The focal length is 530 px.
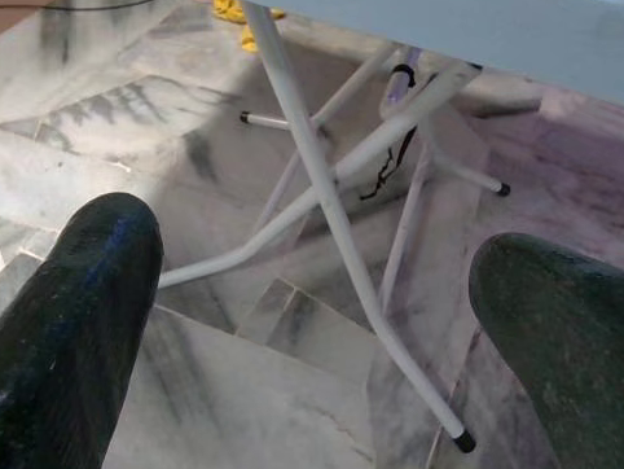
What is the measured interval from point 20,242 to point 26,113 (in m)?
0.36

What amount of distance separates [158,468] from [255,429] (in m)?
0.15

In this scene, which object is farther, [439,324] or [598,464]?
[439,324]

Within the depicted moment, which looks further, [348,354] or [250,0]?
[348,354]

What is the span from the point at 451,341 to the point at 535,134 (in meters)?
0.61

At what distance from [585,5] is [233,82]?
1.14m

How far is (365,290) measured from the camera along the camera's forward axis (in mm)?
749

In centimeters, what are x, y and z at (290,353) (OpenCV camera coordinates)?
(-3.6, 19.7, 88.6)

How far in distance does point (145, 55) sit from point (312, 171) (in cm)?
89.4

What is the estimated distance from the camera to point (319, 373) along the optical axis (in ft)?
2.87

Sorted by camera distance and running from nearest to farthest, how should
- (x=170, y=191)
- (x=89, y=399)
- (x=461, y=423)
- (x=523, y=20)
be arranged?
(x=89, y=399) → (x=523, y=20) → (x=461, y=423) → (x=170, y=191)

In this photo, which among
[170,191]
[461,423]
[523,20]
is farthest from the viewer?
[170,191]

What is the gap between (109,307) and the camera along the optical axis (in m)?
0.07

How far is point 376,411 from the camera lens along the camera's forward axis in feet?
2.80

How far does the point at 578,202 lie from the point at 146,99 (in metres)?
0.98

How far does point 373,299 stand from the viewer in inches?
29.90

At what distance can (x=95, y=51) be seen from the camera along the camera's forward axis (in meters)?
1.28

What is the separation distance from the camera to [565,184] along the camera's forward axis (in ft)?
3.82

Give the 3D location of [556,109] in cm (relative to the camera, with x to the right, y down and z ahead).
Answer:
(60.7, -31.3, 131.7)

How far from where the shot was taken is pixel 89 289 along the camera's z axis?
2.72 inches

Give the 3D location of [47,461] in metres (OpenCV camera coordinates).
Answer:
(-0.030, 0.026, 0.058)

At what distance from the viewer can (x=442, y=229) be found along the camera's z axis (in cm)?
106.5

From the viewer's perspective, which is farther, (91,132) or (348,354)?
(91,132)
